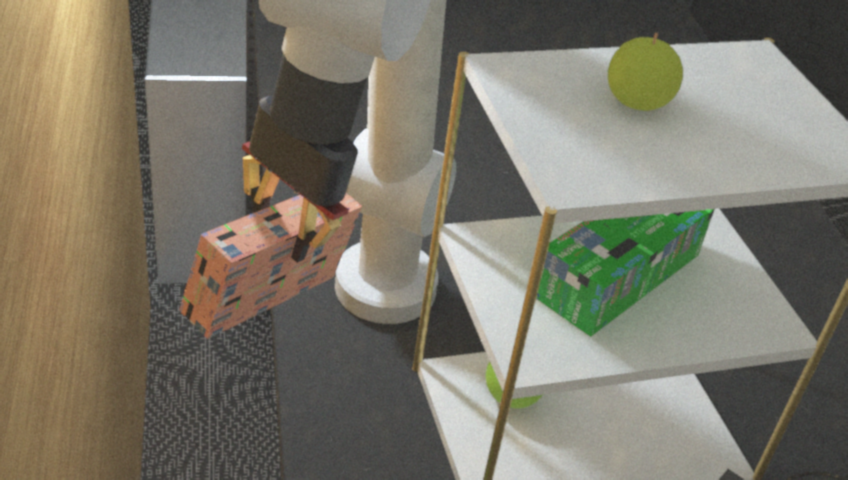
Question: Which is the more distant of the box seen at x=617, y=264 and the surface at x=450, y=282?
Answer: The surface at x=450, y=282

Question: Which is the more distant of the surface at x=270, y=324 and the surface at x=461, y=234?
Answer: The surface at x=270, y=324

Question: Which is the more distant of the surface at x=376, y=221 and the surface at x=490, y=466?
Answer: The surface at x=376, y=221

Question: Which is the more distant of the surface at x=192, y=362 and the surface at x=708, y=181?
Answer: The surface at x=192, y=362

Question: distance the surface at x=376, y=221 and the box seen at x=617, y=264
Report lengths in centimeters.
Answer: 35cm

